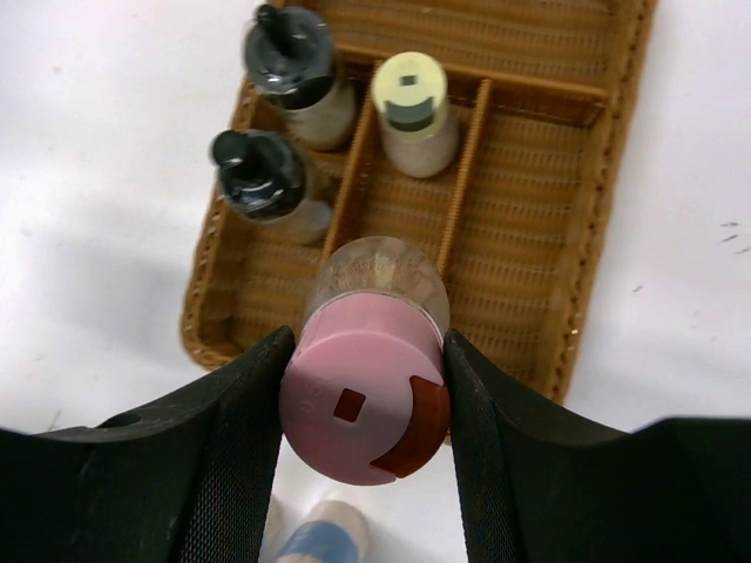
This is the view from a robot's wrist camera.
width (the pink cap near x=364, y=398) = 4 centimeters
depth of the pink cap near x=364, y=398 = 11 centimeters
